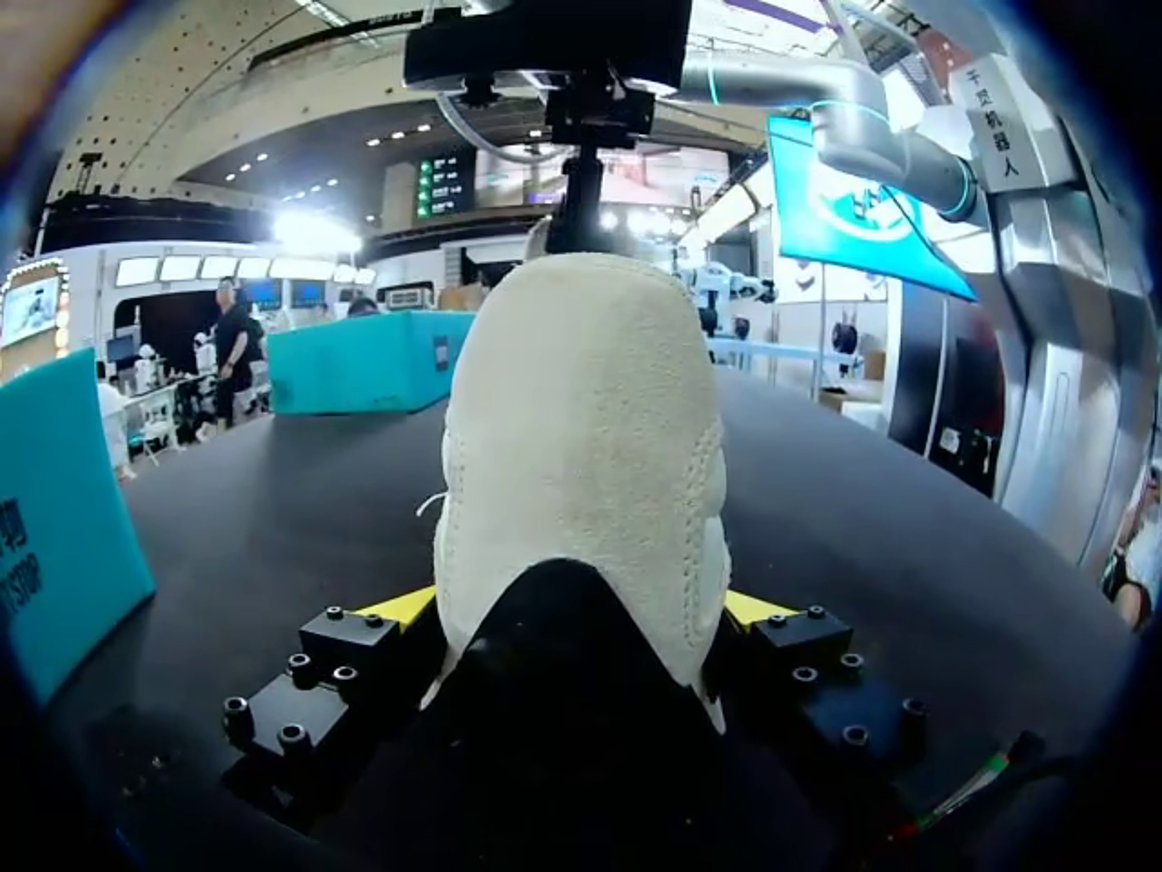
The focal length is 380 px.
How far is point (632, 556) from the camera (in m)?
0.07
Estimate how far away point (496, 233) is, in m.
5.44
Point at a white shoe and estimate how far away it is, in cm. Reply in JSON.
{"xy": [583, 436], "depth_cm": 7.8}
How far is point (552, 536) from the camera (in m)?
0.08
